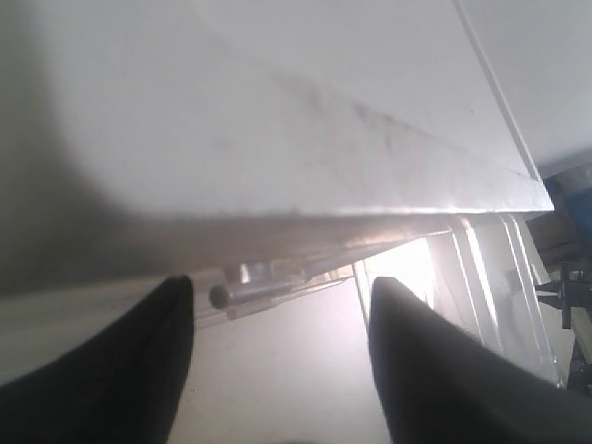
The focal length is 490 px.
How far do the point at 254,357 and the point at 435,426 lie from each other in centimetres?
32.5

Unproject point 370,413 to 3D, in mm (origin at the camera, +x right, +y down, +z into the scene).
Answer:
(73, 187, 489)

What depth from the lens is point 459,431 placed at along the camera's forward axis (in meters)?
0.07

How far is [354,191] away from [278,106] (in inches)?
0.71

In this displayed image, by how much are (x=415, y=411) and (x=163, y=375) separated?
47 millimetres

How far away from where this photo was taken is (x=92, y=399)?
0.06m

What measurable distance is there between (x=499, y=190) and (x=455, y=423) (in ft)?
0.38

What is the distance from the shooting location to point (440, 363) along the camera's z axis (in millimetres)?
79

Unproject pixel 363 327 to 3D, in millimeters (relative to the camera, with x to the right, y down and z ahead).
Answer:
(74, 116, 542)

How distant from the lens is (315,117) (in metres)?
0.07

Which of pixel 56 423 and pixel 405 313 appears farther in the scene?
pixel 405 313

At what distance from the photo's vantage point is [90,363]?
0.07 metres

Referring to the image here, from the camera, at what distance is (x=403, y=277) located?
686 millimetres

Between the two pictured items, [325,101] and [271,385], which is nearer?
[325,101]

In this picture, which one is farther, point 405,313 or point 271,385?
point 271,385

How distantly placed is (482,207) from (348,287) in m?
0.42

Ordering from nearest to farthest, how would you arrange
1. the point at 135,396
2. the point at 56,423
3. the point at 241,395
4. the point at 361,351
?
1. the point at 56,423
2. the point at 135,396
3. the point at 241,395
4. the point at 361,351

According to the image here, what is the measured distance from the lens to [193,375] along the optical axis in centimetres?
34.0

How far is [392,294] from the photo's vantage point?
0.11 meters

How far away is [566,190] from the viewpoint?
96.29 inches

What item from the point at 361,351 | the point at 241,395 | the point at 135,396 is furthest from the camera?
the point at 361,351

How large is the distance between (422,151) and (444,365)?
0.05m

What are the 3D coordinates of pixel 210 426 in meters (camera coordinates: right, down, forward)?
(-0.057, 0.137, 0.335)
